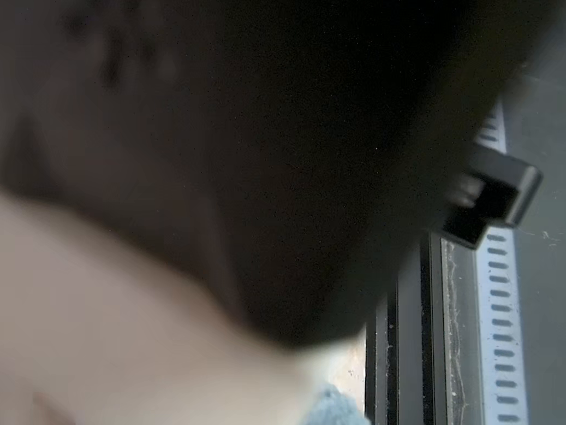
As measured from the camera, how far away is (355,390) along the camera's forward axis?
0.902 feet

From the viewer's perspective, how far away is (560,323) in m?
0.331

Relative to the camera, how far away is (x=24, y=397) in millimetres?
215

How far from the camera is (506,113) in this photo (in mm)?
369

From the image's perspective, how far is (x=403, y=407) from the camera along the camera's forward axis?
0.281m

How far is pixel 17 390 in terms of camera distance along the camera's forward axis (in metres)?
0.215

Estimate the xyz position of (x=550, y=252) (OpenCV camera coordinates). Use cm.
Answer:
(23.3, 3.3, 34.6)

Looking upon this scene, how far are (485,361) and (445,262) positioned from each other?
7.7 cm

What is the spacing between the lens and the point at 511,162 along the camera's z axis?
0.089 meters

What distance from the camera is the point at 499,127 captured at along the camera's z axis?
36.3cm

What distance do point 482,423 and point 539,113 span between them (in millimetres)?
272

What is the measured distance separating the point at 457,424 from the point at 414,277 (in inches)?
4.10

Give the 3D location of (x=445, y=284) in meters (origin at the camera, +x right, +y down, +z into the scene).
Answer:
(0.130, 0.054, 0.311)

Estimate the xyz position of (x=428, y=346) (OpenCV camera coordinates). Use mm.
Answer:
(112, 97, 297)

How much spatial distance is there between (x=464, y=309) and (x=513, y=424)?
86mm

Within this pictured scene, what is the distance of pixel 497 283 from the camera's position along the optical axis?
0.324 metres
